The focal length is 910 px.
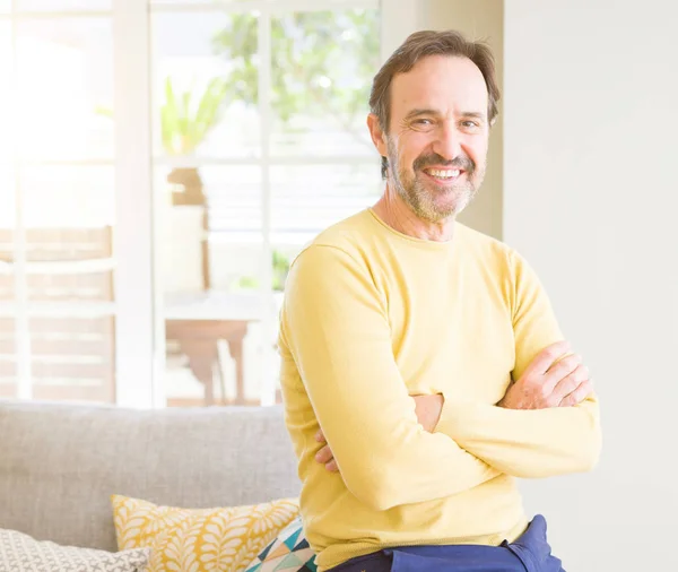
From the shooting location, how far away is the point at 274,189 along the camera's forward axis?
10.8ft

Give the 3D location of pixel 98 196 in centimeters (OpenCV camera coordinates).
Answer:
(-89, -33, 338)

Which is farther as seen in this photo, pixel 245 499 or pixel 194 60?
pixel 194 60

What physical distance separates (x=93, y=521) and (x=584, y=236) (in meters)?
1.58

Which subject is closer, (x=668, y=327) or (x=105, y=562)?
(x=105, y=562)

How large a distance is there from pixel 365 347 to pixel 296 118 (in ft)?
6.17

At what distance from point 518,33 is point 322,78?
0.82m

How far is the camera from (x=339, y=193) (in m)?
3.26

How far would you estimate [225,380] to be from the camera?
3.40m

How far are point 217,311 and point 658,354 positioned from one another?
1.54 metres

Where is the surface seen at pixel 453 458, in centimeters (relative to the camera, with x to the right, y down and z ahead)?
(19, 29, 153)

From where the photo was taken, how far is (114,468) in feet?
7.52

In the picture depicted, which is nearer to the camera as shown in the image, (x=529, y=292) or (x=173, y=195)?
(x=529, y=292)

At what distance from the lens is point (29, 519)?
228 centimetres

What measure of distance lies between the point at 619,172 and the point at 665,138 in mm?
157

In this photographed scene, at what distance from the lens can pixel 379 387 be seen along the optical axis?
1500 millimetres

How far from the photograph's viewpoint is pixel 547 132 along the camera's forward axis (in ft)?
8.83

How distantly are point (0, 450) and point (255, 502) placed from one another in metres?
0.68

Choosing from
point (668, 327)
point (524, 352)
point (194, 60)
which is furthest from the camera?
point (194, 60)

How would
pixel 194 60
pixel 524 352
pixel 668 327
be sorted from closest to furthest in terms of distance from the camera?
pixel 524 352, pixel 668 327, pixel 194 60

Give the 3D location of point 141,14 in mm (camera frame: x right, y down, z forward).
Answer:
(-710, -978, 3283)

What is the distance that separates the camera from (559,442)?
1.65m

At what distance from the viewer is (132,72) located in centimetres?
330
